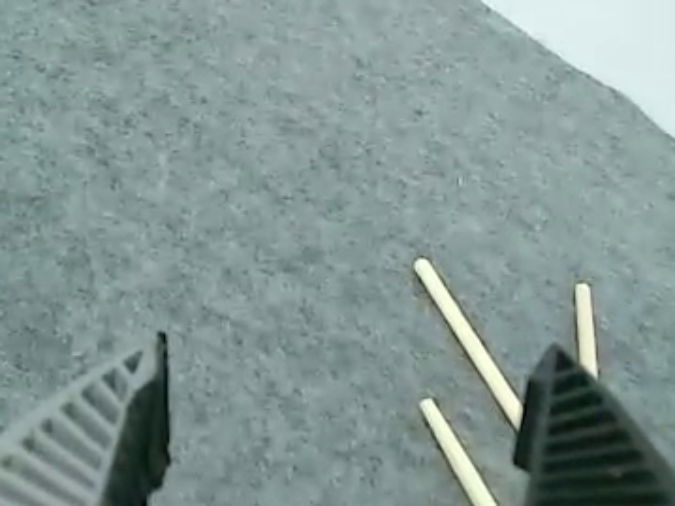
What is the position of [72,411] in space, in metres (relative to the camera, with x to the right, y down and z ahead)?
(-0.033, 0.020, 0.105)

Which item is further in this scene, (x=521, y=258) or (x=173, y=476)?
(x=521, y=258)

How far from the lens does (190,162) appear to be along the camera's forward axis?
10.99 inches

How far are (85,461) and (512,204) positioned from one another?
0.261m

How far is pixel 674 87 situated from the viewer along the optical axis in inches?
17.21

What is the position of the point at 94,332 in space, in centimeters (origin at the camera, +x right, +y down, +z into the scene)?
(-6.5, 2.1, 22.3)

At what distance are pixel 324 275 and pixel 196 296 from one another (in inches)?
1.80

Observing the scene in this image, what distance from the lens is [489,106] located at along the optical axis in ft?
1.237

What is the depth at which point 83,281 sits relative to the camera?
232 millimetres

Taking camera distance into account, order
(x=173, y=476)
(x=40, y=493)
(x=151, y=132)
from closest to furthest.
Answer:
(x=40, y=493) → (x=173, y=476) → (x=151, y=132)

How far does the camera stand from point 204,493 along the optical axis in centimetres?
20.8

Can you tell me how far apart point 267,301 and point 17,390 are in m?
0.079

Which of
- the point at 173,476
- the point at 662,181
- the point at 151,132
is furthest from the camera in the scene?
the point at 662,181

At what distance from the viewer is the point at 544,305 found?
30.5 centimetres

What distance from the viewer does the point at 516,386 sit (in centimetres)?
27.4

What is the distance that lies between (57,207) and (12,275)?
0.094 feet

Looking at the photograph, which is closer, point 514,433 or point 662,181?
point 514,433

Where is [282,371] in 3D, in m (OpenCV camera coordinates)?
(-0.015, 0.033, 0.241)

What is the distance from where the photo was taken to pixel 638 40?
0.435 m

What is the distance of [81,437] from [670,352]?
0.861ft

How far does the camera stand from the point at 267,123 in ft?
1.013

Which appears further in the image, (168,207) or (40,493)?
(168,207)

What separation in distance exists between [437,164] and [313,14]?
9.4cm
